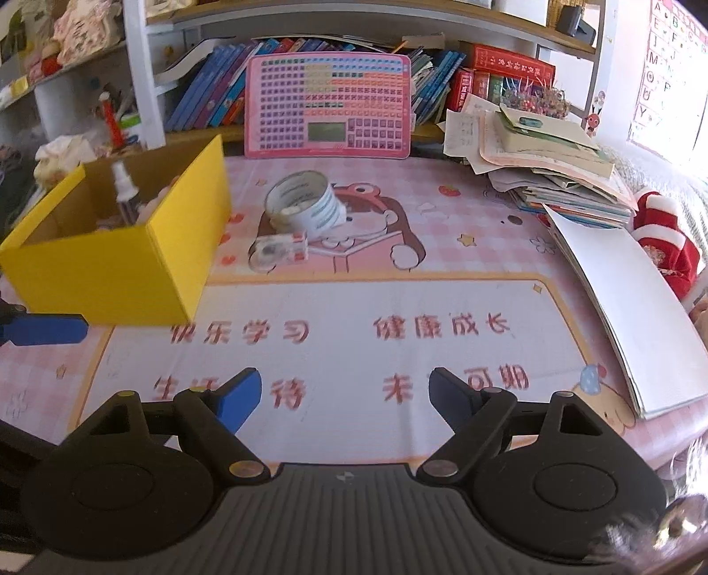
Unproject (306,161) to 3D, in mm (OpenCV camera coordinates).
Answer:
(-63, -249, 579)

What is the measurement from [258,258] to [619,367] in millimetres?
435

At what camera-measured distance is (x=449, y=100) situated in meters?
0.60

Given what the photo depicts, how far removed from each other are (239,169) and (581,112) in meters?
0.74

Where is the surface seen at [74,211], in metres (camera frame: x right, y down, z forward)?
(-0.387, -0.123, 0.354)

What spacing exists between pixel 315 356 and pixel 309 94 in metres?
0.51

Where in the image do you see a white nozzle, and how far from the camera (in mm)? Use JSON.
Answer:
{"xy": [124, 195], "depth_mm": 347}

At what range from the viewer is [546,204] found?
1.486 ft

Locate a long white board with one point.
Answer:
(629,301)

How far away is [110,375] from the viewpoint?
257 millimetres

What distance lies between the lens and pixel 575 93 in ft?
1.65

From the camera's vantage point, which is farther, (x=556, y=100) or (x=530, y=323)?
(x=556, y=100)

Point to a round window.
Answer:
[279, 249]

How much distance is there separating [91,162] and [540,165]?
26.47 inches

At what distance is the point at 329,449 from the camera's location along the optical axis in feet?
0.74

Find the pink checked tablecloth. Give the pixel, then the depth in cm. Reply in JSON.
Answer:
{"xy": [478, 221], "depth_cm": 44.3}

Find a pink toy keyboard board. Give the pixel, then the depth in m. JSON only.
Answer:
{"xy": [330, 106], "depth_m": 0.553}

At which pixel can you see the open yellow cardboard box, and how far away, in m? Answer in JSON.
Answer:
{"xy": [133, 266], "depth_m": 0.241}

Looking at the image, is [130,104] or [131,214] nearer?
[131,214]

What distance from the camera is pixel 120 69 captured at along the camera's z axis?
0.65 m

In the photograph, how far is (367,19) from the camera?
0.59 m

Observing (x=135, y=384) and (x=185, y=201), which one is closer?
(x=135, y=384)

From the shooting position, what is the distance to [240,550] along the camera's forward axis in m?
0.04
